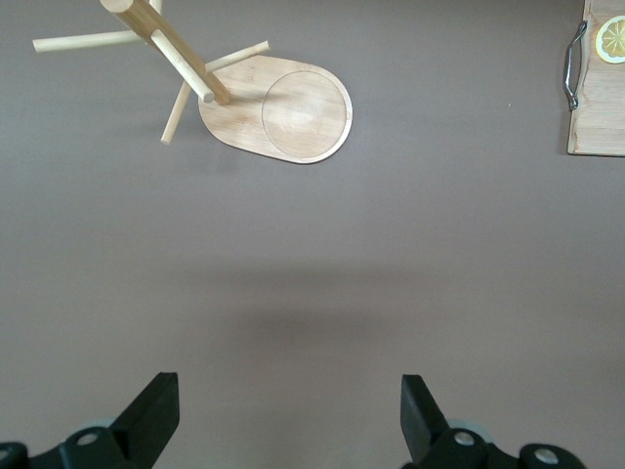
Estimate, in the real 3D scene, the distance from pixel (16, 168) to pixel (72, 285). Roughly 18.9 centimeters.
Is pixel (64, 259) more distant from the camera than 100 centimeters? No.
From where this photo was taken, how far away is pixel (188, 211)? Roughly 55.8 centimeters.
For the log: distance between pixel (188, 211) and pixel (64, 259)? Roughly 20.6 centimeters.
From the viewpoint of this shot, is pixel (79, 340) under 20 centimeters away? No.
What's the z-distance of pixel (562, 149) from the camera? Roughly 54.1 centimeters.
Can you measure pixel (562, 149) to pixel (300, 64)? Roughly 39.5 centimeters.
